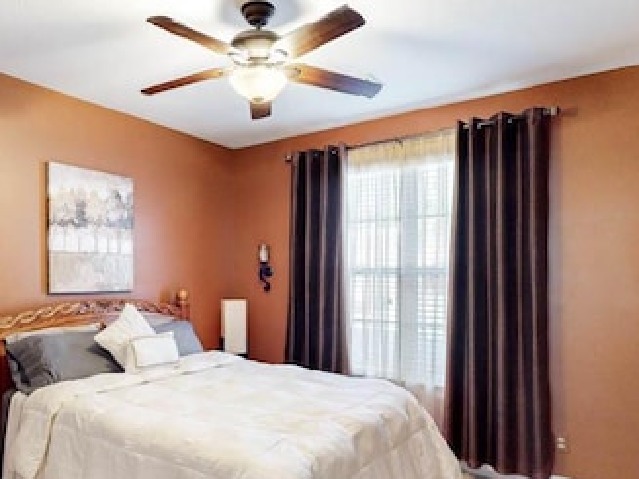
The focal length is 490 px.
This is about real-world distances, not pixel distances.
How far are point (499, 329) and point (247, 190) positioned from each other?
254cm

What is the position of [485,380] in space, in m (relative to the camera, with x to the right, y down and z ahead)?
(1.08, 0.98, 3.60)

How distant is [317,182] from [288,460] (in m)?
2.92

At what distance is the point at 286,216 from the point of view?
4597 mm

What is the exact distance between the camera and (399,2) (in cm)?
254

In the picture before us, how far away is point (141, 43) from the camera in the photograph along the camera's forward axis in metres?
2.69

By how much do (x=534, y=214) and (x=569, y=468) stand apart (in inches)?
64.5

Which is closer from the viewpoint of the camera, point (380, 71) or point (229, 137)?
point (380, 71)

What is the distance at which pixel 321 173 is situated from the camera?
171 inches

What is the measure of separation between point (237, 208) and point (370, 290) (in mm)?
1592

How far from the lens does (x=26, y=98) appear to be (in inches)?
119

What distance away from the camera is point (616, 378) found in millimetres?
3377

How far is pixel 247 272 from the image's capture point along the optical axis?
476cm

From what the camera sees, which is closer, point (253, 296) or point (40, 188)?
point (40, 188)

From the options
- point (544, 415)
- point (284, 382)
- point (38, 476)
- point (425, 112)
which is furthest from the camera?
point (425, 112)

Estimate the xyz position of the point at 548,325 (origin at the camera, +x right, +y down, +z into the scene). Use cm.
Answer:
(141, 58, 351)

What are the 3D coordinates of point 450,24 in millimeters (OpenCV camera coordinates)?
(613, -1081, 2796)

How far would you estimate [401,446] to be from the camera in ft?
8.04

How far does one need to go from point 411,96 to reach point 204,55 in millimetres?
1597

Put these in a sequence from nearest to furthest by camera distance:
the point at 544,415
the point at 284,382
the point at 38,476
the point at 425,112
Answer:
the point at 38,476 → the point at 284,382 → the point at 544,415 → the point at 425,112

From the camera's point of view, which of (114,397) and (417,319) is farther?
(417,319)

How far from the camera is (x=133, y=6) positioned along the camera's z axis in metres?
2.32

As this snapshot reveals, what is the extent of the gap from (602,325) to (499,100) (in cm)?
162
